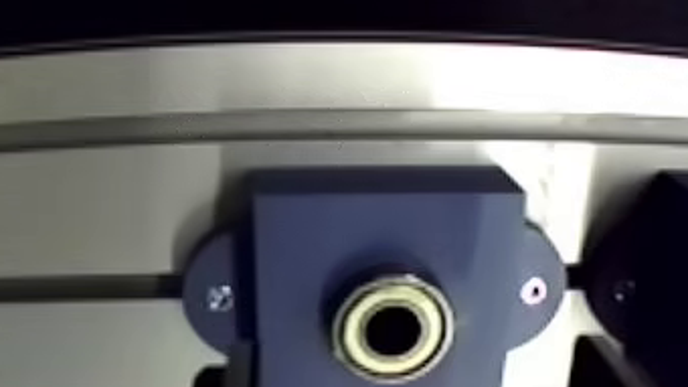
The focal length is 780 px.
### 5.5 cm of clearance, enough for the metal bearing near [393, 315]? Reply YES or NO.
YES

